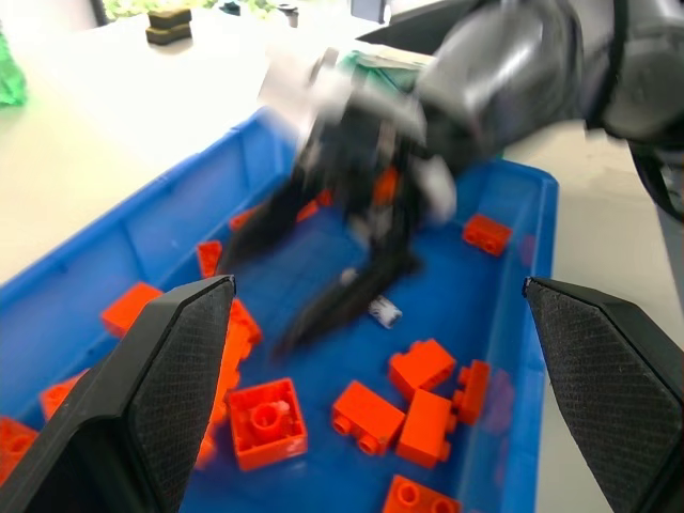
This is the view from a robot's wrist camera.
Quick one: depth of point (575, 435)? Answer in a sentence. It's roughly 80 millimetres from the lens.
What's nearer the camera in this picture, point (487, 369) or point (359, 479)? Answer in a sentence. Point (359, 479) is closer to the camera.
How far off is point (470, 247) from whoever took this picture? Tell me briefly. 309 millimetres.
Checking: how far is point (580, 379) from my camera right now? Answer in a sentence. I'd say 78 millimetres.
From the camera's viewpoint, is point (538, 304) closer in than point (362, 299)? Return a boolean. true
